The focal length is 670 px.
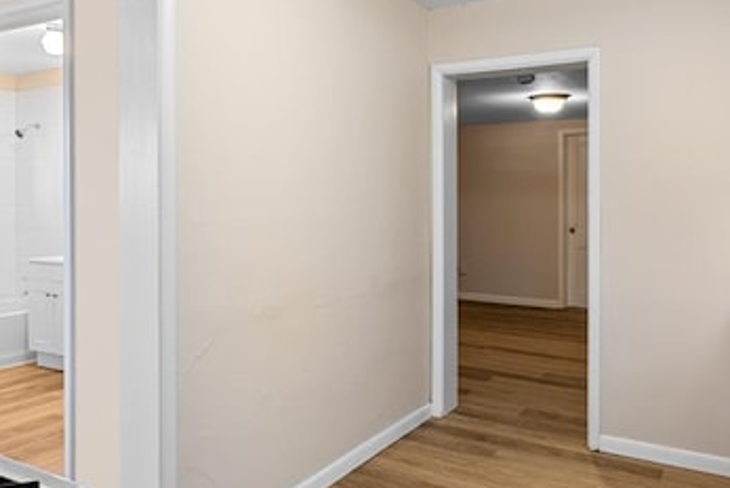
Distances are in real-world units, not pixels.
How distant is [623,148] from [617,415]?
1.36 meters

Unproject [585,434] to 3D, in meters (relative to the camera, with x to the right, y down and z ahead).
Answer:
(1.22, 1.06, 3.85)

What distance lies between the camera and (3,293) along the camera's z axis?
5382 mm

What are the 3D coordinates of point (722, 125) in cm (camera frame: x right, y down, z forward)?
(166, -55, 328)

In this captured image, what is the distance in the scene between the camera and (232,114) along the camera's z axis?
2.45 meters

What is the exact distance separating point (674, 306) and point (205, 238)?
236 centimetres

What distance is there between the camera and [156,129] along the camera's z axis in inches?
83.5

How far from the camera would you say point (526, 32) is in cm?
369

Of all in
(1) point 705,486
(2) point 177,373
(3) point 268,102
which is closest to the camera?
(2) point 177,373

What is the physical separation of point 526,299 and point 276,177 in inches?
252

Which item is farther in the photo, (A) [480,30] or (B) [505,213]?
(B) [505,213]

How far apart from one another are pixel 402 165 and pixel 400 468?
159cm

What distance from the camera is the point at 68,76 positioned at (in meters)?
2.41

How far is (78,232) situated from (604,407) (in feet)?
8.92

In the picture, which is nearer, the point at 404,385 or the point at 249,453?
the point at 249,453

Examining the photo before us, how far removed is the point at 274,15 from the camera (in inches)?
105

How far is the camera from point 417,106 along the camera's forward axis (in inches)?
152

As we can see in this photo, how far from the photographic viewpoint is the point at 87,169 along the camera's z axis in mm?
2368

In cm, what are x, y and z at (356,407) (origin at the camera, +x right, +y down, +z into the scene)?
(-5, 81, 332)

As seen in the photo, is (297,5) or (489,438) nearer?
(297,5)

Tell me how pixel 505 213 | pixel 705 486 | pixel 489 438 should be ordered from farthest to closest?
pixel 505 213 > pixel 489 438 > pixel 705 486

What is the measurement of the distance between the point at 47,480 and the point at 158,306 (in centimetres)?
117

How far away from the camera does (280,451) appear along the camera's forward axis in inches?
108
